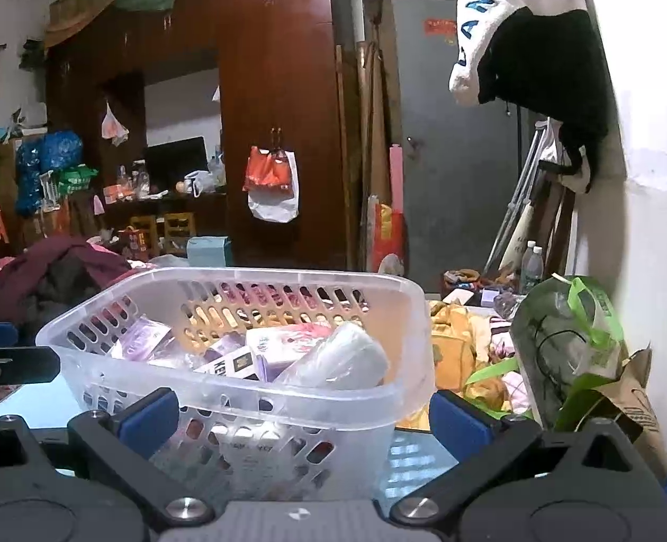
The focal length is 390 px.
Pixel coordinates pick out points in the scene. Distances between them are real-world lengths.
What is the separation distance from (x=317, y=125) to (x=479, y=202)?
112.1 centimetres

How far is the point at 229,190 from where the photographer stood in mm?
2473

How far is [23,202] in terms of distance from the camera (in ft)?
8.195

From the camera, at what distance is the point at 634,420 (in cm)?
45.4

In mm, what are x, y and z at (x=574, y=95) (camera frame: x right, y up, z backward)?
(657, 486, -851)

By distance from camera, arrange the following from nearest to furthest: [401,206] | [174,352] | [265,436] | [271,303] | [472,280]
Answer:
[265,436] < [174,352] < [271,303] < [472,280] < [401,206]

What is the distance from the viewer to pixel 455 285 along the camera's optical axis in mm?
1532

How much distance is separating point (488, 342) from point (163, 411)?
36.70 inches

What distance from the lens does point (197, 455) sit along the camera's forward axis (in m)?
0.238

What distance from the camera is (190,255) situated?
248.2 cm

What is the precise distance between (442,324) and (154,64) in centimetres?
263.7

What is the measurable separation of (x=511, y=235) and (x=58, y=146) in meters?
3.139

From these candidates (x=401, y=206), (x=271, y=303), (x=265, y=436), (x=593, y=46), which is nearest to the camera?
(x=265, y=436)

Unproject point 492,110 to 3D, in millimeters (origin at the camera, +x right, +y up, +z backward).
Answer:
(1012, 1024, -2219)

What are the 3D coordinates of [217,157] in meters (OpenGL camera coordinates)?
(-0.842, 0.844, -2.752)

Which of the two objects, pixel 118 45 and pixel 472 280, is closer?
pixel 472 280

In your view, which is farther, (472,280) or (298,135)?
(298,135)

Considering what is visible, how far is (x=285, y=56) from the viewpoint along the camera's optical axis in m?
2.124

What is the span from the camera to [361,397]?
0.595 ft

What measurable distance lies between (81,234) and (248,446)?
3.094 metres

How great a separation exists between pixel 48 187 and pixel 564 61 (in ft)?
10.681

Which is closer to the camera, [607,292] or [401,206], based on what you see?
[607,292]

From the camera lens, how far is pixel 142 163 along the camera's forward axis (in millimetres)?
2921
